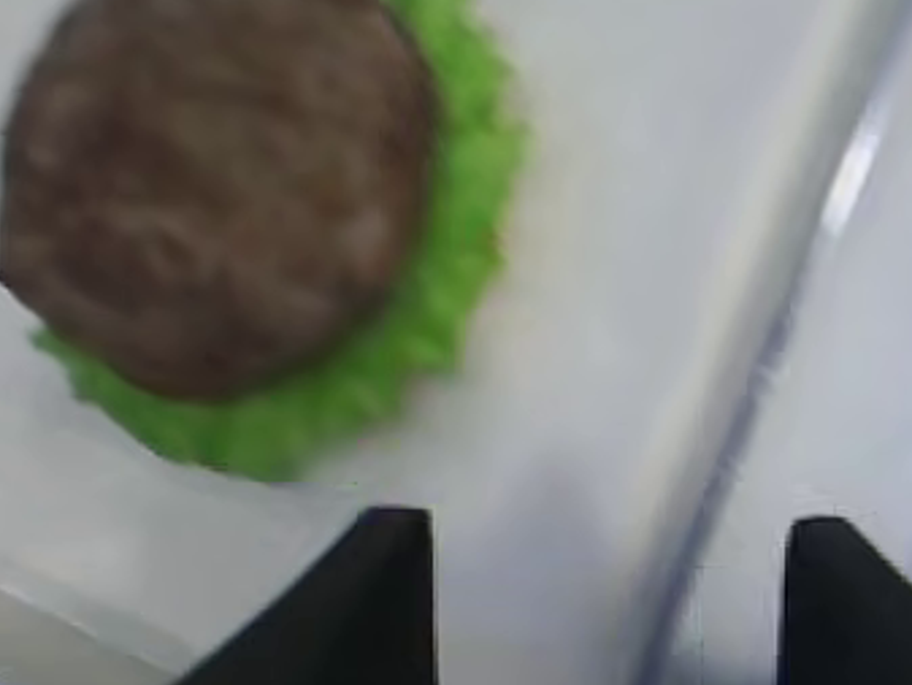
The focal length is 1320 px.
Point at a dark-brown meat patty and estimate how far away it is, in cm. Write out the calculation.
Pixel: (223, 123)
Opposite edges: (33, 68), (401, 269)
Apparent size = √((401 − 33)² + (269 − 68)²) = 419 px
Actual size ≈ 8.6 cm
Depth = focal length × actual size ÷ apparent size = 1320 × 8.6 ÷ 419 = 27.1 cm
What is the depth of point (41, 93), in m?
0.261
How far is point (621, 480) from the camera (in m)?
0.259
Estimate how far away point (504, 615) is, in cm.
26.4
